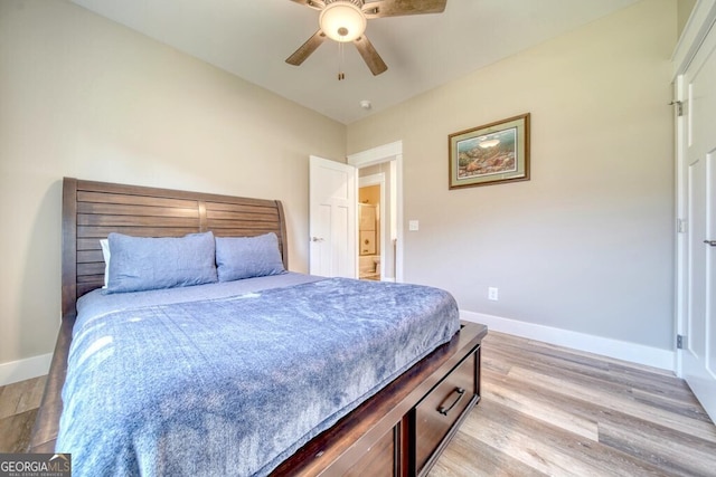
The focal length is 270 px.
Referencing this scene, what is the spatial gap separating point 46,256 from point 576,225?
4.11m

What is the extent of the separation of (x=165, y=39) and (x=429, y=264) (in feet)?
11.1

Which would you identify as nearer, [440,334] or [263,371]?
[263,371]

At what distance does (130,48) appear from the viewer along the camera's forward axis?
2.23 metres

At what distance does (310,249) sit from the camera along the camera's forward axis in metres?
3.51

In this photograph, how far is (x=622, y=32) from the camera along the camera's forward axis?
207 cm

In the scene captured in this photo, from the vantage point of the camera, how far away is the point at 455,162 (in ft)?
9.75

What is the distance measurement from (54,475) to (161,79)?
2900mm

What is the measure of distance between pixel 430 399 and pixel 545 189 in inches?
86.9

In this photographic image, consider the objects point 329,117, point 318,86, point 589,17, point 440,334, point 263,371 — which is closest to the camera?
point 263,371

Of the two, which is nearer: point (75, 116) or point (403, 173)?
point (75, 116)

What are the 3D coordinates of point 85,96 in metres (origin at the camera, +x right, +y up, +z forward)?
(-2.07, 1.08, 2.04)

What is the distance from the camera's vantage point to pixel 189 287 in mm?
1901

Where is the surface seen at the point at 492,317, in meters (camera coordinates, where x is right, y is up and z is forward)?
(1.37, -0.81, 2.73)

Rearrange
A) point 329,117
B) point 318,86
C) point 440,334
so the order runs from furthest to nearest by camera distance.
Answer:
point 329,117
point 318,86
point 440,334

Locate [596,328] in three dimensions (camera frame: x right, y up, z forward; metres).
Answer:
(1.95, -0.74, 2.18)

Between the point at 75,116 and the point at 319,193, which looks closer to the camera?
the point at 75,116

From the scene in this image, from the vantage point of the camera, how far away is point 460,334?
154 centimetres

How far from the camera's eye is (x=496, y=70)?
2682 millimetres

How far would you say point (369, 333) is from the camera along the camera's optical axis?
3.28 ft

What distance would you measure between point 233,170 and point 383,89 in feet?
6.43

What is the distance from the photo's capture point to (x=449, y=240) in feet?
10.0

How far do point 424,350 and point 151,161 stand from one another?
8.73ft
